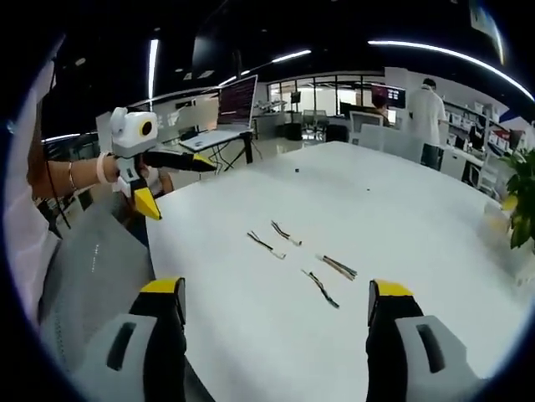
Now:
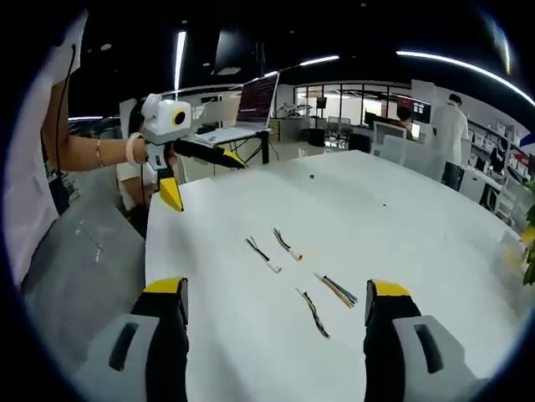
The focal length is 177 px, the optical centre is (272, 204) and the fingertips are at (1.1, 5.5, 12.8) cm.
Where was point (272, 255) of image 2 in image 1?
[275, 244]
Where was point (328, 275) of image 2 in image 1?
[327, 255]
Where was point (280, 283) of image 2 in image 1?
[285, 268]
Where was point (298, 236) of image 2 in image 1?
[295, 225]
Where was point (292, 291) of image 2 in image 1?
[299, 273]
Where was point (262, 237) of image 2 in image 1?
[262, 230]
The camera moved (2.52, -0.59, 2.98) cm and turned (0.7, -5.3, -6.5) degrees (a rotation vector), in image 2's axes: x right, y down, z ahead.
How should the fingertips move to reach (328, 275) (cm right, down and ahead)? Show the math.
In image 1: (327, 255)
Lens distortion: too large to triangulate
Estimated depth: about 25.5 cm
Right of the camera: about 8.9 cm
Down from the camera: about 11.3 cm
From the fingertips = (right, down, depth) - fingertips = (8.9, 11.3, 25.5) - (1.1, 5.5, 12.8) = (7.8, 5.8, 12.7) cm
Would closing now pinch that exact spot? no
